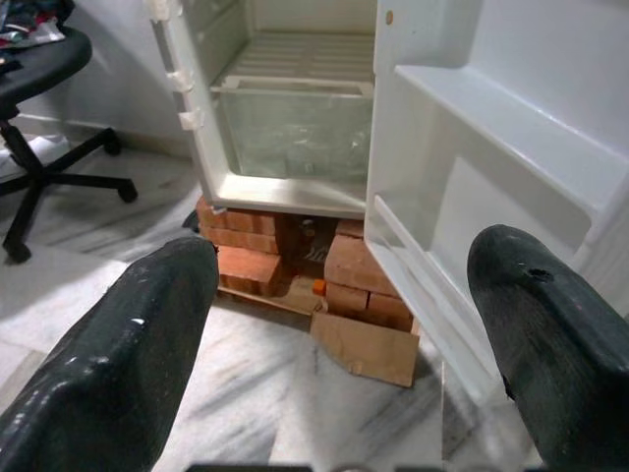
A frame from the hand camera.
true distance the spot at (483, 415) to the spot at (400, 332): 21.9 centimeters
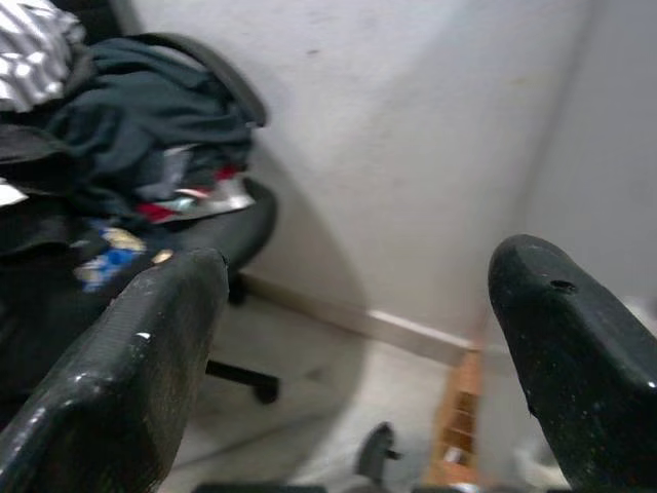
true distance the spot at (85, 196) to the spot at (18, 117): 12.5 centimeters
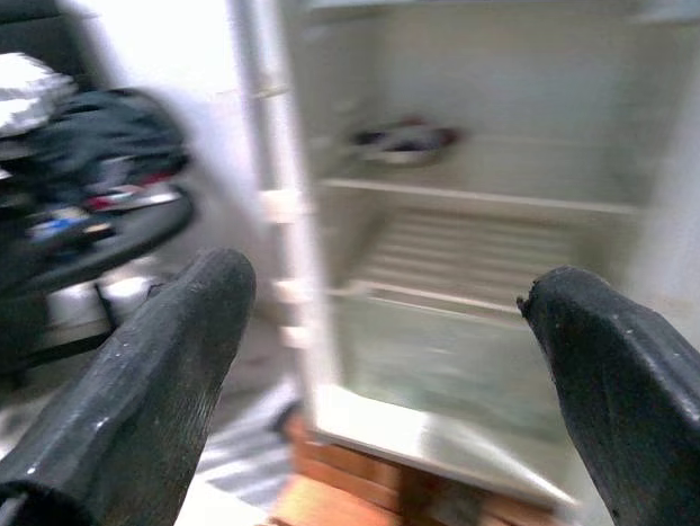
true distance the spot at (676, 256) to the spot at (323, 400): 51.2 centimeters
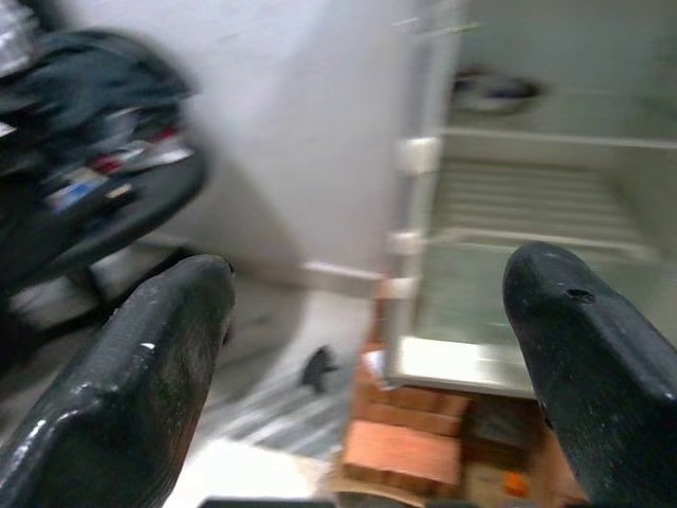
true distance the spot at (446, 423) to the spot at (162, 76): 86.6 centimeters
